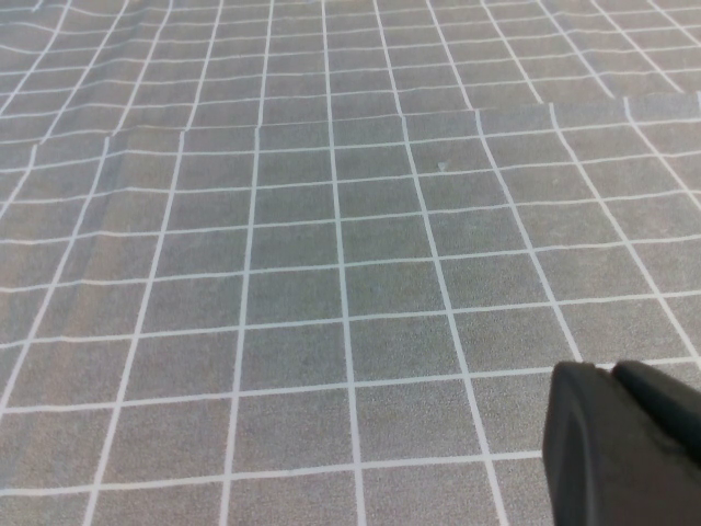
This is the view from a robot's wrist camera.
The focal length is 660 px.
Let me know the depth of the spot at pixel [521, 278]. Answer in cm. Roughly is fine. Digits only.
33
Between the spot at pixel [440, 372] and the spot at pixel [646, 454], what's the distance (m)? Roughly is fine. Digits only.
0.20
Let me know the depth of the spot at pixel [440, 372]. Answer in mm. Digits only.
284
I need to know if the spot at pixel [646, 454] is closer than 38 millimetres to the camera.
no
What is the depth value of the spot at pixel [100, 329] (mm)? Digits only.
312
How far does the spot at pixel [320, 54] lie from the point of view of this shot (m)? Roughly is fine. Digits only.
0.54
